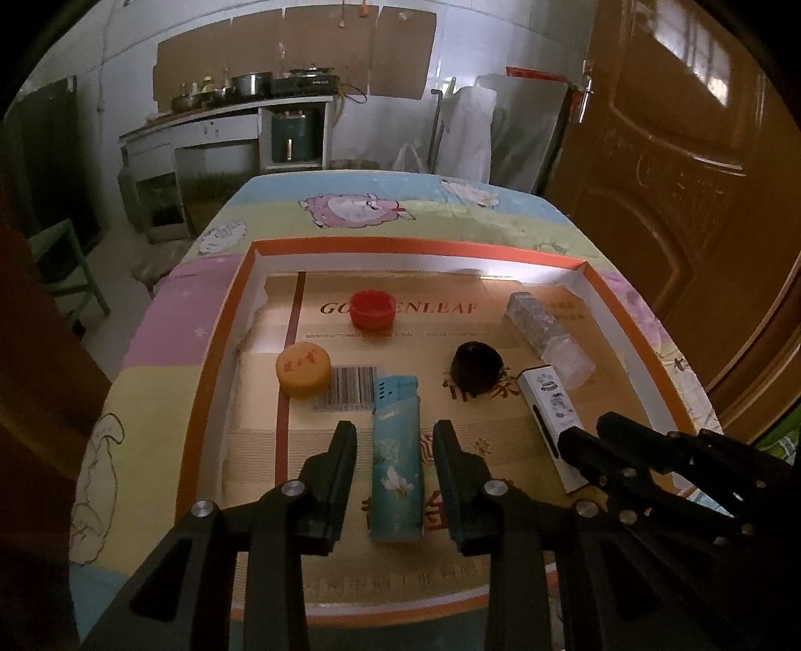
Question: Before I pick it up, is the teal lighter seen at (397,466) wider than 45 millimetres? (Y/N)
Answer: N

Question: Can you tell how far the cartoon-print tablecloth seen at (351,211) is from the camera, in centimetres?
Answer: 32.0 centimetres from the camera.

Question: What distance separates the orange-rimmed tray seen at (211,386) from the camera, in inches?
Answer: I'd say 5.1 inches.

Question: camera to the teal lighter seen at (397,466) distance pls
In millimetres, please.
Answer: The depth is 126 millimetres.

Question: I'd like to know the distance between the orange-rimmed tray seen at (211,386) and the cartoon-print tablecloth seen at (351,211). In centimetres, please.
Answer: Just about 26.0 centimetres.

